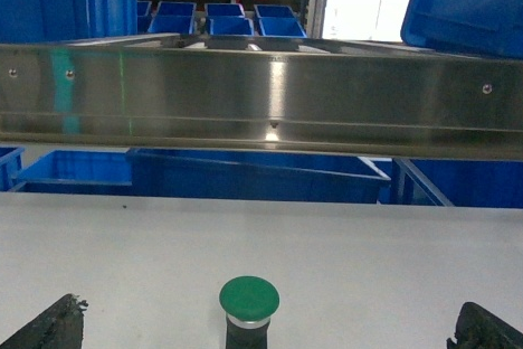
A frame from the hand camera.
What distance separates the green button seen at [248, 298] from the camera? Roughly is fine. 29 cm
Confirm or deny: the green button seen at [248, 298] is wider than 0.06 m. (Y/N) N
